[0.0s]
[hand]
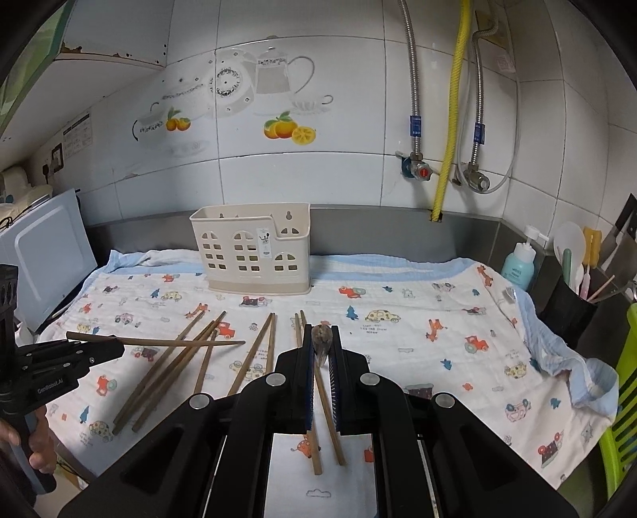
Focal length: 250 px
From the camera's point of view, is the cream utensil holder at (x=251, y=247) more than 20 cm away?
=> Yes.
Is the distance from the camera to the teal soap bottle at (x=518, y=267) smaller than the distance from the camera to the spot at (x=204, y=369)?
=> No.
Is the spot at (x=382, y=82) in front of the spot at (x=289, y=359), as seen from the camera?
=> No.
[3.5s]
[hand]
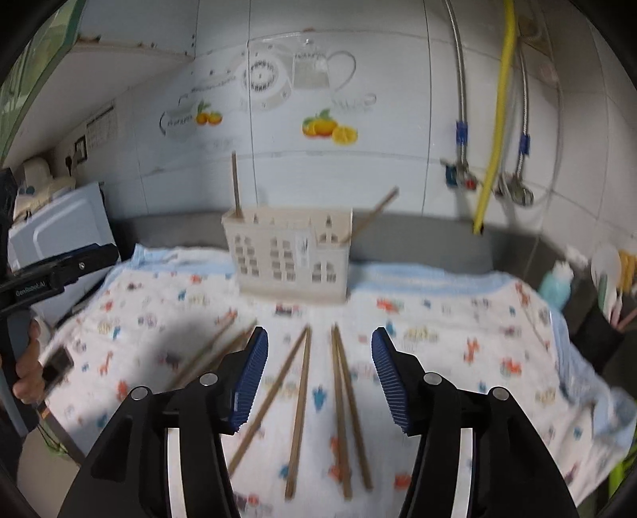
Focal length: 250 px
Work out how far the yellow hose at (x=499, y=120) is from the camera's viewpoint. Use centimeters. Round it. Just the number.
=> 27
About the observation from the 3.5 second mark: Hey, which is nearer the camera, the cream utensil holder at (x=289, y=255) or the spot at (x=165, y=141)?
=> cream utensil holder at (x=289, y=255)
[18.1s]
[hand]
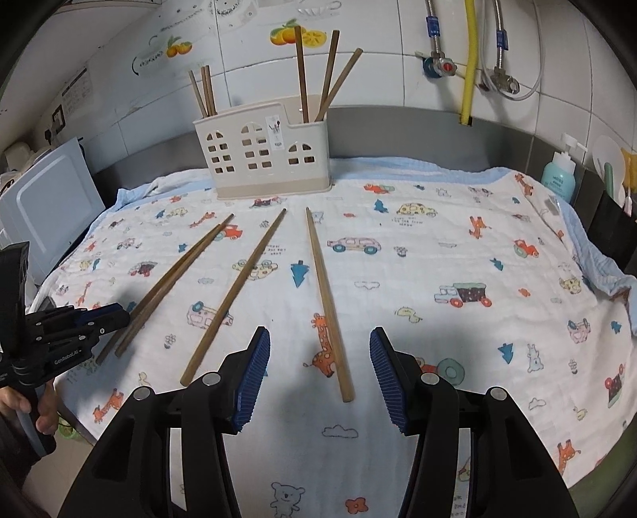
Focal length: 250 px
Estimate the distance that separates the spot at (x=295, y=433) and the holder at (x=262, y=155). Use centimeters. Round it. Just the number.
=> 33
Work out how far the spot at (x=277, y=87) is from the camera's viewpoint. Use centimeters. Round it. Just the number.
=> 36
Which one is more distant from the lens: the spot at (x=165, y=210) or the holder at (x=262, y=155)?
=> spot at (x=165, y=210)
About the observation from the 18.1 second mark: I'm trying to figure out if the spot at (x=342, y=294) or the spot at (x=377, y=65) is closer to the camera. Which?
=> spot at (x=342, y=294)
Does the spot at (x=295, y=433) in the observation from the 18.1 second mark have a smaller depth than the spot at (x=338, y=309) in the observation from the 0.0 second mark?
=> Yes.
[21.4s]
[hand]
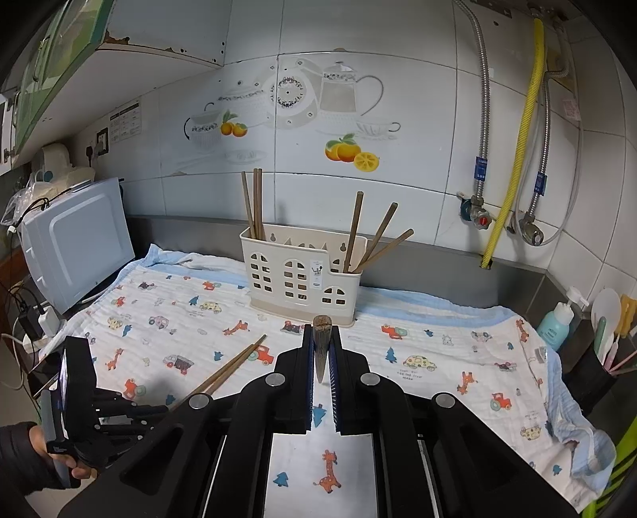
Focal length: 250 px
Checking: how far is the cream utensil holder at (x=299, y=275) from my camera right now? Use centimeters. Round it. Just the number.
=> 37
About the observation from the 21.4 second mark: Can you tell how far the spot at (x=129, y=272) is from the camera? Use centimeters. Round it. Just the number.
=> 51
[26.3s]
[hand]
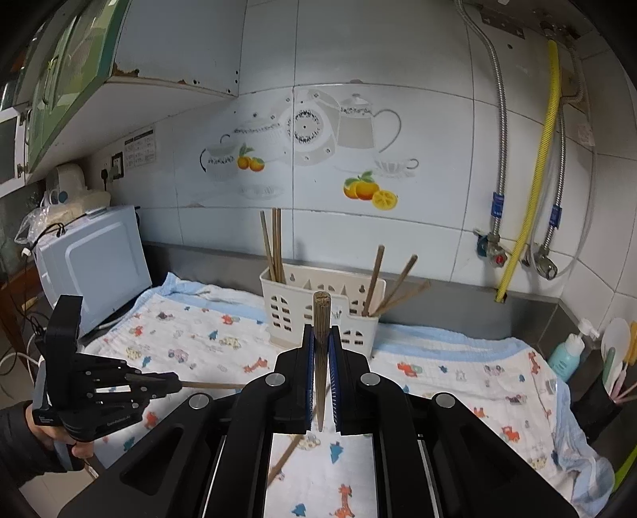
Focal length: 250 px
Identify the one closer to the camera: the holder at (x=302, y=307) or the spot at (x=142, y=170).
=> holder at (x=302, y=307)
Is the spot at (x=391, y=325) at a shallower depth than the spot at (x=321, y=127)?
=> No.
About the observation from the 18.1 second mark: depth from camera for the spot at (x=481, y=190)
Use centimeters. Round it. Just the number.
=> 33
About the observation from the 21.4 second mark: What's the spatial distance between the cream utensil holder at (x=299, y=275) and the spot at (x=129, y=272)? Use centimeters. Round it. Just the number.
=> 49
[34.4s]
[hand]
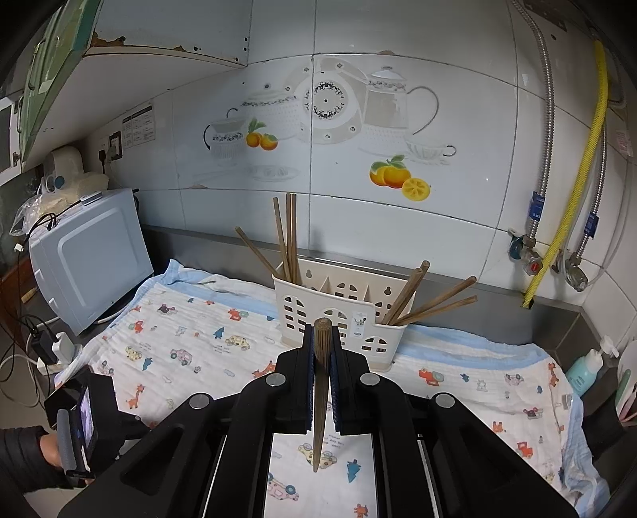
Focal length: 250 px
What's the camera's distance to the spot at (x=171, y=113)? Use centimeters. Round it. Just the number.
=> 39
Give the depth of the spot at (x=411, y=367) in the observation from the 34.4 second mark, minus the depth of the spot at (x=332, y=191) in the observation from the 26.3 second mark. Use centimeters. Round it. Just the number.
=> -7
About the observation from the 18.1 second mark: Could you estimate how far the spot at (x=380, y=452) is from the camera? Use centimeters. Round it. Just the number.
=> 12
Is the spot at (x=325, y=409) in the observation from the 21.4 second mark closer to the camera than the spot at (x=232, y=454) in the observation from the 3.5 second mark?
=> No.
